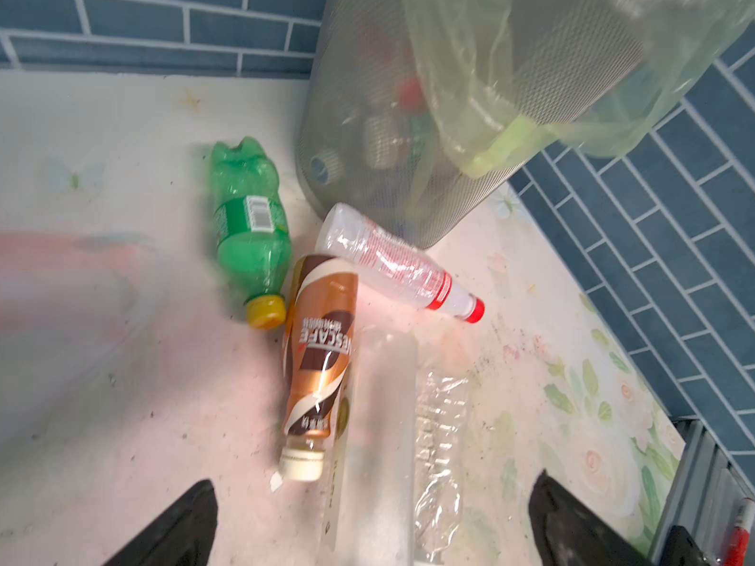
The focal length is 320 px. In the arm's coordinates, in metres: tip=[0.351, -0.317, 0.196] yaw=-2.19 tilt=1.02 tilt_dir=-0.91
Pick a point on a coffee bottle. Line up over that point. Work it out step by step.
Coffee bottle: pixel (322, 351)
Where the gripper would land: (263, 493)
Gap right in the picture ≈ 0.021 m
Gap up in the picture ≈ 0.089 m
Picture right, in the arm's axes = (cos(yaw), sin(yaw)) = (cos(-2.19), sin(-2.19)) = (-0.580, -0.814)
Picture up, in the arm's axes = (-sin(yaw), cos(yaw)) = (0.814, -0.580)
Move = gap right × picture right + gap up × picture up = 0.021 × (-0.580, -0.814) + 0.089 × (0.814, -0.580) = (0.060, -0.069) m
Target = tip + move = (0.351, -0.317) + (0.060, -0.069) = (0.411, -0.386) m
Length of the move = √(0.060² + (-0.069)²) = 0.091 m
Already lined up (within 0.02 m)? 0.091 ≥ 0.02, so no
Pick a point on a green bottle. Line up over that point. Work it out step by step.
Green bottle: pixel (248, 232)
Where the gripper would land: (263, 493)
Gap right in the picture ≈ -0.047 m
Gap up in the picture ≈ 0.170 m
Picture right, in the arm's axes = (cos(yaw), sin(yaw)) = (cos(-2.19), sin(-2.19)) = (-0.580, -0.814)
Picture up, in the arm's axes = (-sin(yaw), cos(yaw)) = (0.814, -0.580)
Move = gap right × picture right + gap up × picture up = -0.047 × (-0.580, -0.814) + 0.170 × (0.814, -0.580) = (0.166, -0.060) m
Target = tip + move = (0.351, -0.317) + (0.166, -0.060) = (0.517, -0.377) m
Length of the move = √(0.166² + (-0.060)²) = 0.177 m
Already lined up (within 0.02 m)? 0.177 ≥ 0.02, so no
